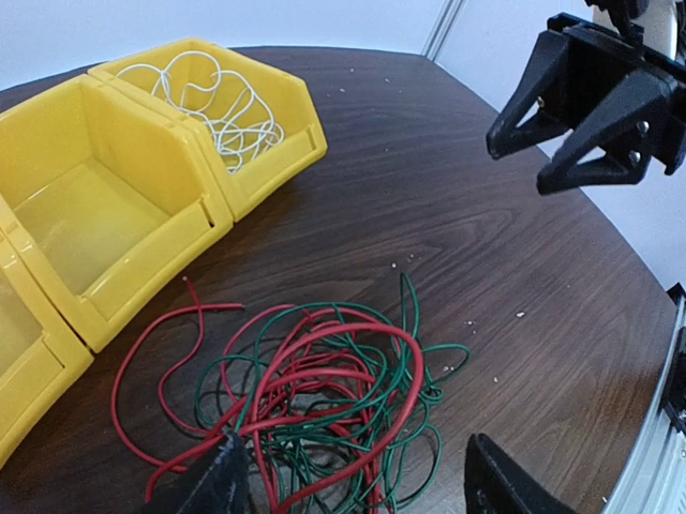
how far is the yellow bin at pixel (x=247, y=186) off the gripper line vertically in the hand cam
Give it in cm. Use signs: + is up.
4.1
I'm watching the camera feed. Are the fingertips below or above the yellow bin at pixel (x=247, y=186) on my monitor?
below
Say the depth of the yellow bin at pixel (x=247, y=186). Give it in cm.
23.2
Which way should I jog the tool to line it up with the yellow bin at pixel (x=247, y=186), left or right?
left
